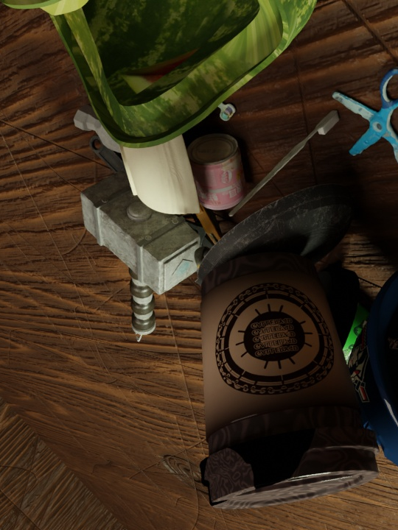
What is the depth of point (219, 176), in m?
0.831
